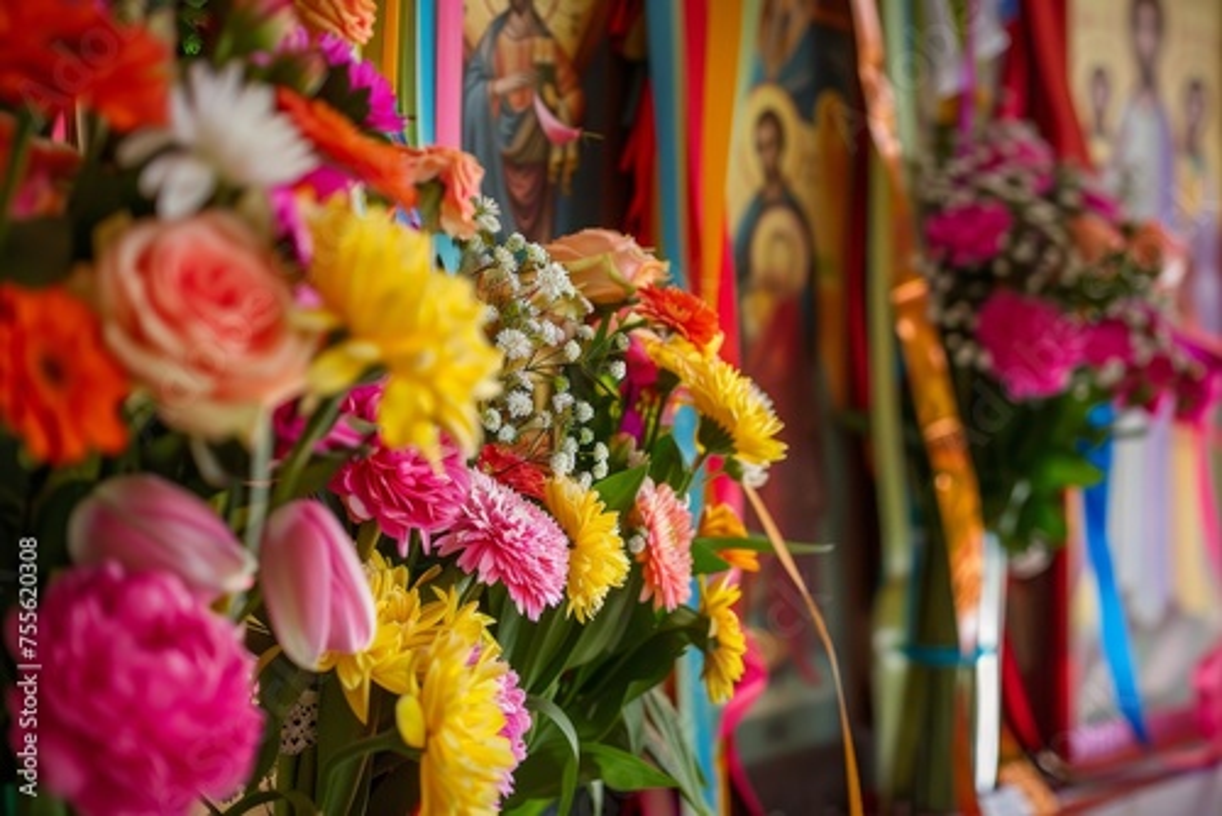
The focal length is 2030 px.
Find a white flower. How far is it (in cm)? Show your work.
Pixel: (216, 142)
Edges: (123, 164), (292, 123)
Size in the image = sqrt((292 - 123)^2 + (164 - 123)^2) = 174 px
Actual size: about 5.4 cm
Depth = focal length * actual size / size in the image = 2030 * 5.4 / 174 = 63.0 cm
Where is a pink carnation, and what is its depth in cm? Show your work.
Pixel: (399, 482)
Edges: (343, 409), (448, 526)
Size in the image = sqrt((448 - 343)^2 + (526 - 409)^2) = 157 px
Actual size: about 6.3 cm
Depth = focal length * actual size / size in the image = 2030 * 6.3 / 157 = 81.5 cm
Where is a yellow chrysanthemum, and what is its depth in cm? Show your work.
Pixel: (402, 328)
Edges: (331, 204), (472, 453)
Size in the image = sqrt((472 - 331)^2 + (453 - 204)^2) = 286 px
Actual size: about 9.1 cm
Depth = focal length * actual size / size in the image = 2030 * 9.1 / 286 = 64.6 cm
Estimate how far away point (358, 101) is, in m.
0.73
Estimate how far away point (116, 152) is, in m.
0.66
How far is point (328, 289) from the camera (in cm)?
64.4
